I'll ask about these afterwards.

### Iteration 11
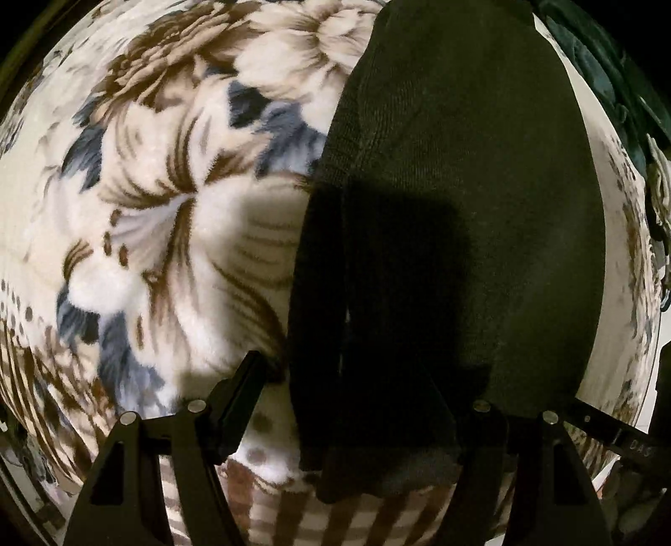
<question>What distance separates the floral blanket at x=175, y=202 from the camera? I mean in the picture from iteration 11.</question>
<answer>10.1 centimeters</answer>

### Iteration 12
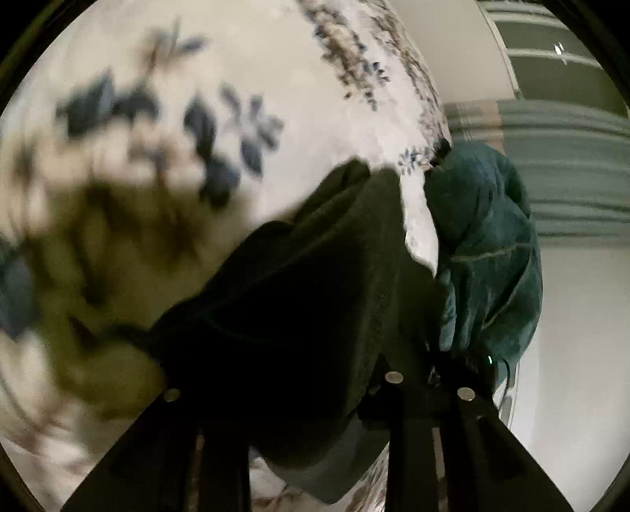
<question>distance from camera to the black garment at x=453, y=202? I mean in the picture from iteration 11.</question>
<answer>10.2 centimeters</answer>
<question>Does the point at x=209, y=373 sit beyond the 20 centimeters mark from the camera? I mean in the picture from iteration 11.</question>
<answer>no</answer>
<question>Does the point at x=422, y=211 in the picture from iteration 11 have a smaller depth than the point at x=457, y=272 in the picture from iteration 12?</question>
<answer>yes</answer>
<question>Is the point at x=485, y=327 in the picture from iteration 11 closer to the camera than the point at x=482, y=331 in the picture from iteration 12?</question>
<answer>yes</answer>
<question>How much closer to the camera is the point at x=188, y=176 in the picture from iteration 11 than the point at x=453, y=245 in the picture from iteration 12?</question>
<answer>42.7 centimeters</answer>
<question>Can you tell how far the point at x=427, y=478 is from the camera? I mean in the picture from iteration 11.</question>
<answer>10.0 centimeters</answer>
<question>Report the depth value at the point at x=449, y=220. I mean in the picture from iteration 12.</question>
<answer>48.3 centimeters</answer>
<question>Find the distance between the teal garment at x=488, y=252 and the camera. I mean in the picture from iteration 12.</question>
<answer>51.5 centimeters</answer>
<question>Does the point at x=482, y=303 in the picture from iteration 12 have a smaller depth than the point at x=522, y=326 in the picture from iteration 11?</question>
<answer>no</answer>
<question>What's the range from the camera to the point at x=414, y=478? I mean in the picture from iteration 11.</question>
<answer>10.0 centimeters</answer>
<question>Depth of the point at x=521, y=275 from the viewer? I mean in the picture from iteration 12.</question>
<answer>55.9 centimeters</answer>
